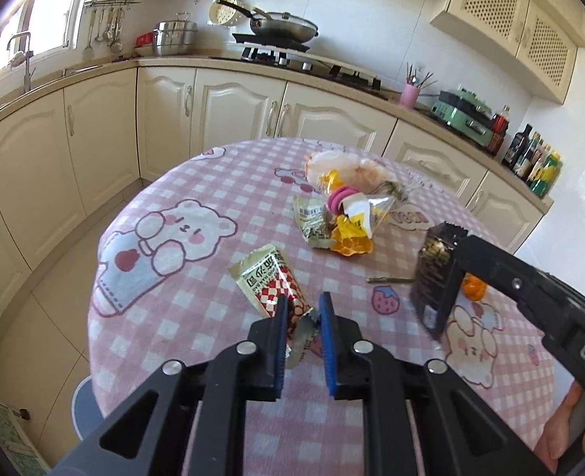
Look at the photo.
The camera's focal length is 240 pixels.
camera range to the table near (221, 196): 9.2 inches.
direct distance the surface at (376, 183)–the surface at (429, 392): 9.6 inches.
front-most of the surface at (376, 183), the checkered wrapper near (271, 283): The checkered wrapper near (271, 283).
